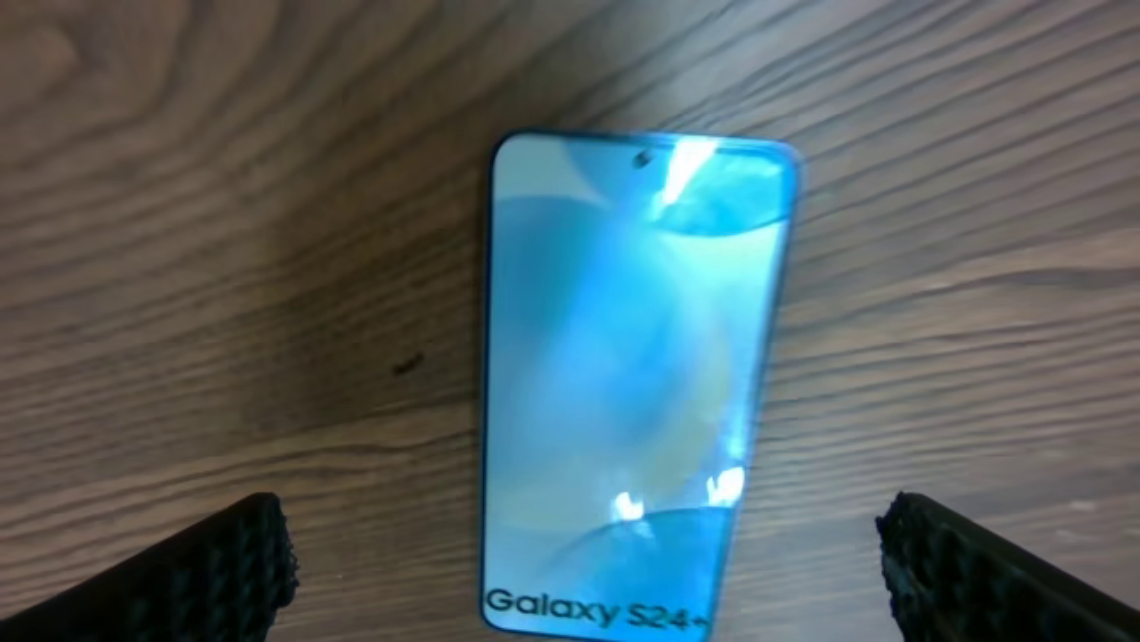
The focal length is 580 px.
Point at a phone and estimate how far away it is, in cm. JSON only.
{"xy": [638, 230], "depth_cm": 14.2}
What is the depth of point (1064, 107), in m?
0.135
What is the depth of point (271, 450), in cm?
18.0
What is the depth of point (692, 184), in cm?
13.7
